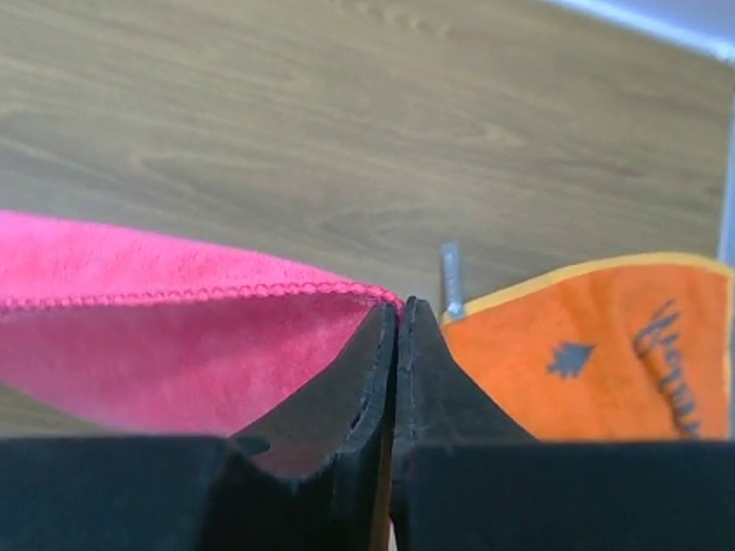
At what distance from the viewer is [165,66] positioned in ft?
1.65

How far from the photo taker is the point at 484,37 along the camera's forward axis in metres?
0.54

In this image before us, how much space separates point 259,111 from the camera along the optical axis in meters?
0.51

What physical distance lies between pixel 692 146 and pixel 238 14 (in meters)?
0.38

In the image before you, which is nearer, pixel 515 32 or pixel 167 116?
pixel 167 116

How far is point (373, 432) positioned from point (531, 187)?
0.46 meters

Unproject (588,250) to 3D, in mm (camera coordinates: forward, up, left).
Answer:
(513, 19, -169)

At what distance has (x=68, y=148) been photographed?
48.5cm

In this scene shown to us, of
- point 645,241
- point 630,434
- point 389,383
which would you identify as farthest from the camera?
point 645,241

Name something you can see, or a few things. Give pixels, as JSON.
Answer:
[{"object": "pink towel", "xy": [94, 319]}]

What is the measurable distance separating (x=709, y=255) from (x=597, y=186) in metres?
0.11

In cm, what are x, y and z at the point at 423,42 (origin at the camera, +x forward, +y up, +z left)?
(53.2, 18.5, -4.5)

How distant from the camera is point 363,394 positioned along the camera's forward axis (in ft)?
0.31

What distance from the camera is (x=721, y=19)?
54.2 cm

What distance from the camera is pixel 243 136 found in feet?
1.64

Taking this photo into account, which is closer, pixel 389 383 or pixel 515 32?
pixel 389 383

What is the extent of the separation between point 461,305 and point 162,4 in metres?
0.32

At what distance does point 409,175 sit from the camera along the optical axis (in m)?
0.51
